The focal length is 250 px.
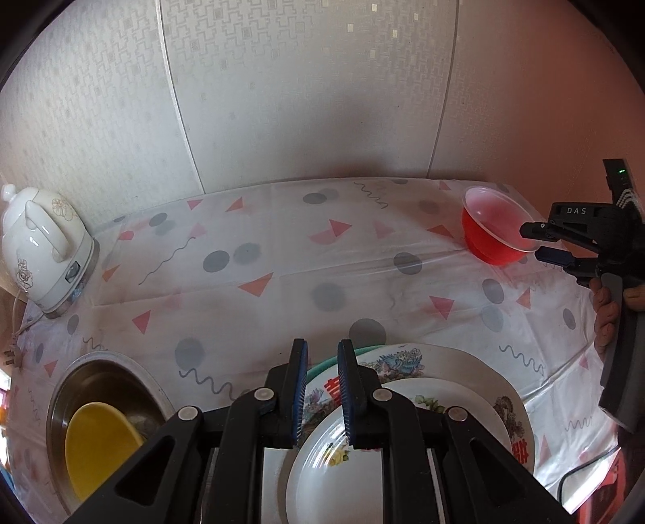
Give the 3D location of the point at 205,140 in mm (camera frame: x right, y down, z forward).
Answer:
(-156, -192, 271)

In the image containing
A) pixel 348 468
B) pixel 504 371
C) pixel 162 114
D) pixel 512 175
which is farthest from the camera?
pixel 512 175

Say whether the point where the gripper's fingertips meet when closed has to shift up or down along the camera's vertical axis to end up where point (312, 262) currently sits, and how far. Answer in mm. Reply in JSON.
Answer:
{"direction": "up", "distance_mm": 54}

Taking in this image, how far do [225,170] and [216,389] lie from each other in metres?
0.293

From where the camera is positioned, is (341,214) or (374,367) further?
(341,214)

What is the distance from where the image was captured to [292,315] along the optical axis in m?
0.212

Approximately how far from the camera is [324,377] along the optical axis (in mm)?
146

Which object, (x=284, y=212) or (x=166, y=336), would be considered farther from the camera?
(x=284, y=212)

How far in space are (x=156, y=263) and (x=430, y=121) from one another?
451mm

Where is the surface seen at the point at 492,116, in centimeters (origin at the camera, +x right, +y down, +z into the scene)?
(32.2, -31.0, 30.2)

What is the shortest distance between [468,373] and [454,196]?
0.283m

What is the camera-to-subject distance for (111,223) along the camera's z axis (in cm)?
30.0

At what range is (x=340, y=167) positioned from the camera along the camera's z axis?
14.24 inches

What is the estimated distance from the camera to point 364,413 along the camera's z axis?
0.238 ft

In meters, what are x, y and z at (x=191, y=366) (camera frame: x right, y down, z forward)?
(-0.111, 0.072, 0.182)

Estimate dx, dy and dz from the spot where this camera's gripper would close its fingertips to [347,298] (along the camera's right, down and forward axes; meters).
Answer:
(0.024, -0.019, 0.091)

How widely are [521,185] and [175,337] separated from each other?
0.772 meters

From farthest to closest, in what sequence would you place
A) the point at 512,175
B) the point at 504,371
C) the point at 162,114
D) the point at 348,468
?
the point at 512,175 > the point at 162,114 > the point at 504,371 > the point at 348,468

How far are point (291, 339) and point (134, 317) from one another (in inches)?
6.88

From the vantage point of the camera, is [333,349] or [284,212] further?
[284,212]

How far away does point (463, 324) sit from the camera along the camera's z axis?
203 millimetres

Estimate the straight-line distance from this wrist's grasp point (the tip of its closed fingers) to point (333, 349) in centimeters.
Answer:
6.7

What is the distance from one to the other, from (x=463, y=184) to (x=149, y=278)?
48.5 centimetres

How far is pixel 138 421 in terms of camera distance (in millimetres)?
147

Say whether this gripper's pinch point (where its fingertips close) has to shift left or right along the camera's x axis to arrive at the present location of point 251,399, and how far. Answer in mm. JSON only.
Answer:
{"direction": "left", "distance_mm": 22}

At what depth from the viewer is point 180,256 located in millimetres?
255

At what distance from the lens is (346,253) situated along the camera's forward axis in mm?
254
